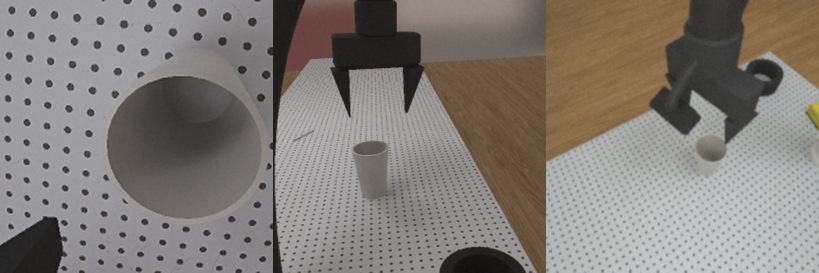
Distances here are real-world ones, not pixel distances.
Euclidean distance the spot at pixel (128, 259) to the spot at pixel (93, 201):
5.4 cm
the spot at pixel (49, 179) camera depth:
31.4 cm
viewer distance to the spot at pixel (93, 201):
31.4 cm
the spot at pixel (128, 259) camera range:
32.8 cm
